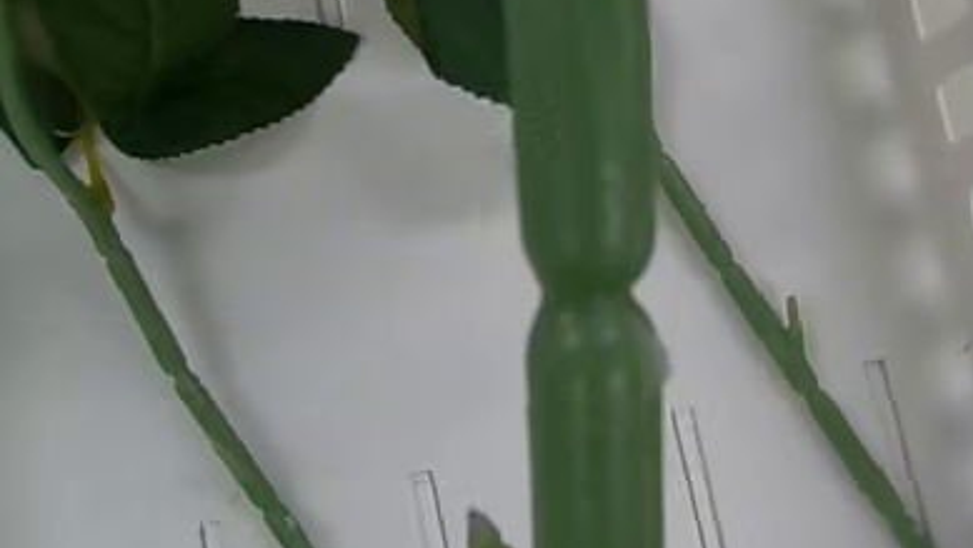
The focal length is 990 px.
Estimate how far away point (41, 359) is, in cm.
21.4
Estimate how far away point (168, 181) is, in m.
0.222
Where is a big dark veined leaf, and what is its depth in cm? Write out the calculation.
Pixel: (256, 73)
Opposite edges: (145, 159), (323, 25)
Size in pixels = sqrt((323 - 145)^2 + (159 - 25)^2) = 223 px
Real size ≈ 4.8 cm
Depth = focal length * real size / size in pixels = 990 * 4.8 / 223 = 21.3 cm
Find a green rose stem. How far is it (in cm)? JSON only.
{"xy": [93, 213], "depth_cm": 21.2}
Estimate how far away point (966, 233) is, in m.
0.224
